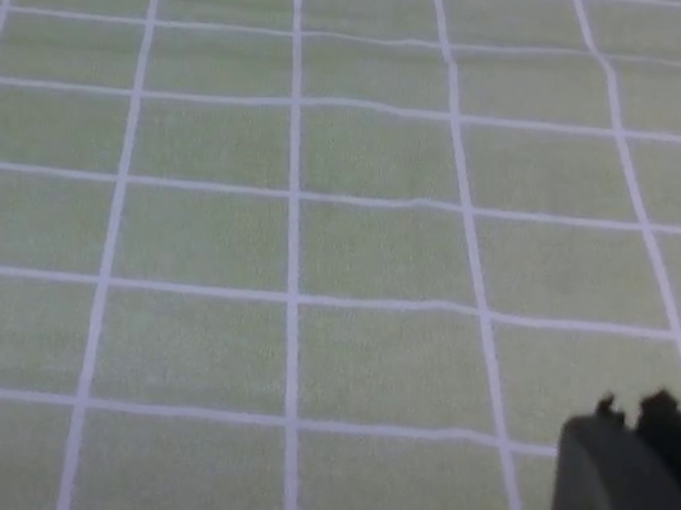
Question: Looking at this photo, what's the depth of pixel (176,303)? Give it in cm. Return JSON.
Answer: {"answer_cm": 27.9}

Question: Pixel (510,289): less than 20 centimeters from camera? Return JSON.
Answer: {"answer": false}

Question: Which one is deeper in the image, pixel (218,453) or pixel (528,54)? Return JSON.
Answer: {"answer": "pixel (528,54)"}

Question: Could you estimate how far pixel (9,509) is from the camera? Give it in cm. Return JSON.
Answer: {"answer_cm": 23.3}

